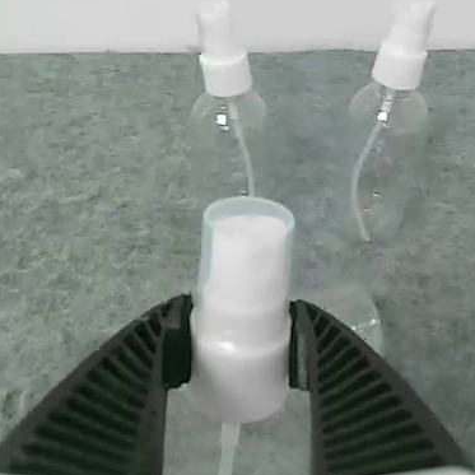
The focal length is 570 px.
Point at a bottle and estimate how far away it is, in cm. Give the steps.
Position in the image: (229, 115)
Endpoints: (194, 105), (264, 105)
Apparent size = 264 - 194 = 70 px
Actual size ~ 3.0 cm
Distance = focal length * actual size / apparent size = 570 * 3.0 / 70 = 24.4 cm
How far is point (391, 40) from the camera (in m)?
0.24
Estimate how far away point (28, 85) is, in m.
0.41
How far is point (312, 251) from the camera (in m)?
0.31
